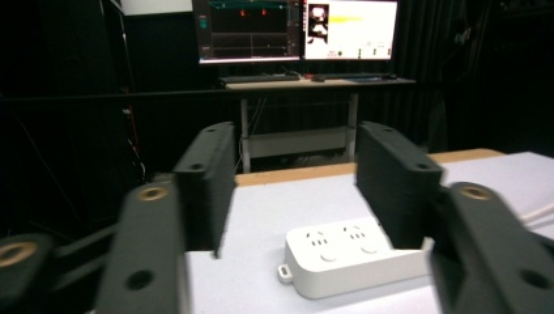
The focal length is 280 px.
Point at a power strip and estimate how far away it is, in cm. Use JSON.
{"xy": [350, 257], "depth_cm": 26.6}
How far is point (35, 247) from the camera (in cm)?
5.9
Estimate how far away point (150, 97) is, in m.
1.08
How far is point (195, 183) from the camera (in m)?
0.08
